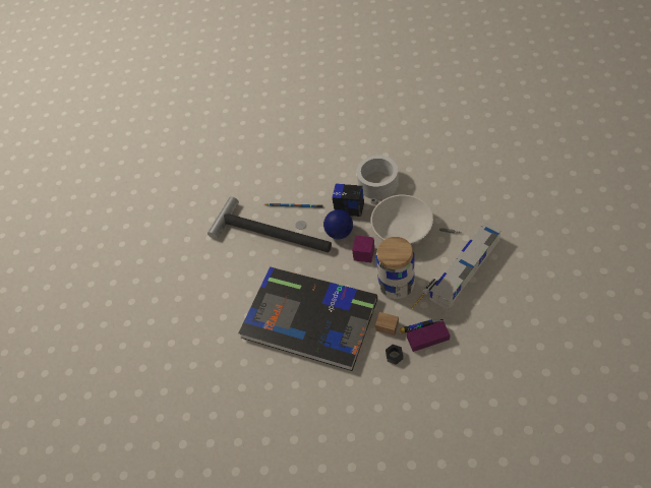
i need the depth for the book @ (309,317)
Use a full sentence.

Relative to the camera, the book @ (309,317) sits at a depth of 124 cm.

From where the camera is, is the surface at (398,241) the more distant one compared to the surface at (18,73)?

No.

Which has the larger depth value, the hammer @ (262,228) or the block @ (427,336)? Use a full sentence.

Between the hammer @ (262,228) and the block @ (427,336), the greater distance from the camera belongs to the hammer.

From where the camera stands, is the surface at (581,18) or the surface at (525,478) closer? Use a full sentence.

Of the surface at (581,18) and the surface at (525,478), nearest the camera position is the surface at (525,478).

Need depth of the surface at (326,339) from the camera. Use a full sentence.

The distance between the lens and the surface at (326,339) is 121 cm.

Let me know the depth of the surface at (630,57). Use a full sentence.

From the viewpoint of this photo, the surface at (630,57) is 159 cm away.

